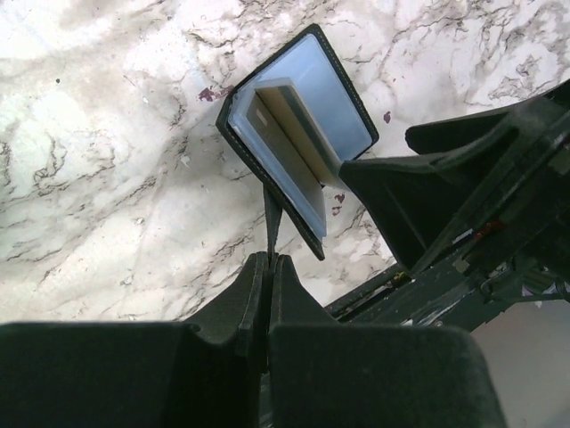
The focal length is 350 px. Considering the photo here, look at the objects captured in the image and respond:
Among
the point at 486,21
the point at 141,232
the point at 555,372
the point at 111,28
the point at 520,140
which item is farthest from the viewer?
the point at 555,372

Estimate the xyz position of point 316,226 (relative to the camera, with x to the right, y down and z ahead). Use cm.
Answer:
(1.7, 0.5, 21.0)

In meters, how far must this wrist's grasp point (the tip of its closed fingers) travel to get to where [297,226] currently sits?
0.058

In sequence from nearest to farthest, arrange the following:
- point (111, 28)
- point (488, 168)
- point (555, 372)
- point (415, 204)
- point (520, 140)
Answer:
point (520, 140), point (488, 168), point (415, 204), point (111, 28), point (555, 372)

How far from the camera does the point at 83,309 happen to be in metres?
0.242

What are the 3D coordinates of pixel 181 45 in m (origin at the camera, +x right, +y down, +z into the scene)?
(-0.068, -0.110, 0.221)

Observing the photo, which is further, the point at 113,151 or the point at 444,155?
the point at 113,151

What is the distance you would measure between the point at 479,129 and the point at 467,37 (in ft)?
0.499

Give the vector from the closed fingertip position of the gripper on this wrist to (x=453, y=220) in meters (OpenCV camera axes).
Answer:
(0.078, -0.018, 0.001)

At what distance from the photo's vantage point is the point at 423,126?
0.240 m

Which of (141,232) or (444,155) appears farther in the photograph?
(141,232)

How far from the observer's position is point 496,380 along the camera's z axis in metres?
0.477

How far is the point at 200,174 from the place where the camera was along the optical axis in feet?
0.814

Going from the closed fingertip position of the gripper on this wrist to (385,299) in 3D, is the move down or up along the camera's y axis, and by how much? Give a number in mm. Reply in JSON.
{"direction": "down", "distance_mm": 64}

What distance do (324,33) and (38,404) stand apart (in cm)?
27.6

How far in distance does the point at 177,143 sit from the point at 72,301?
0.131m

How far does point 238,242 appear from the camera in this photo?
27.5 centimetres

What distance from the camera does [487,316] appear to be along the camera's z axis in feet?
1.407

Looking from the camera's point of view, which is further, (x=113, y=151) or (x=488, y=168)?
(x=113, y=151)

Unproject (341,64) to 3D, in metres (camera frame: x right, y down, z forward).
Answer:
(0.039, -0.113, 0.255)

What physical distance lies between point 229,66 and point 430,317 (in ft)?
1.087

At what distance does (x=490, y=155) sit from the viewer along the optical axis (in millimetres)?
132

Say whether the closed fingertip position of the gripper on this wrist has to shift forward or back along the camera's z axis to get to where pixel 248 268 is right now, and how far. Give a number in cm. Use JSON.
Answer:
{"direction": "back", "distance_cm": 2.9}

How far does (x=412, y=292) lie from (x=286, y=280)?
0.301 metres

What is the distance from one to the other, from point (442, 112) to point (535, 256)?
0.654 feet

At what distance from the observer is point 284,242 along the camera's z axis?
29.1 cm

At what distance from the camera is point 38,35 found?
0.192 m
